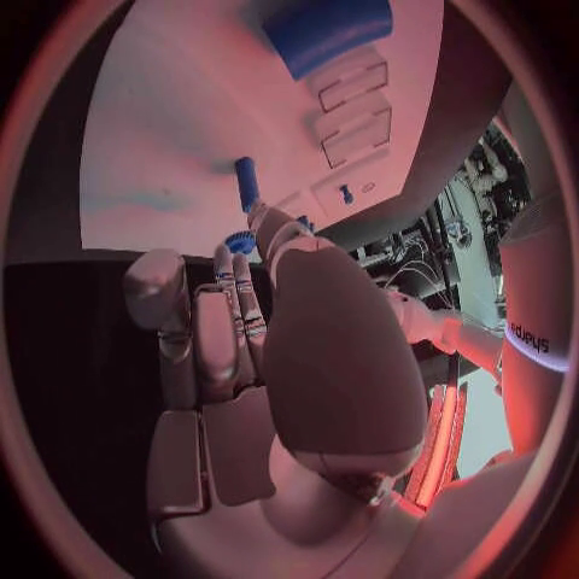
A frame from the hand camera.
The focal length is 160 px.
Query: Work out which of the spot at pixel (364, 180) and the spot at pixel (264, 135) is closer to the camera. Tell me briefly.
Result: Looks like the spot at pixel (264, 135).
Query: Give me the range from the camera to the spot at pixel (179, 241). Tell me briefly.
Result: 0.202 meters.
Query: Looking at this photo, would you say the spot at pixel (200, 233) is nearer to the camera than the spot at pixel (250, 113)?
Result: no
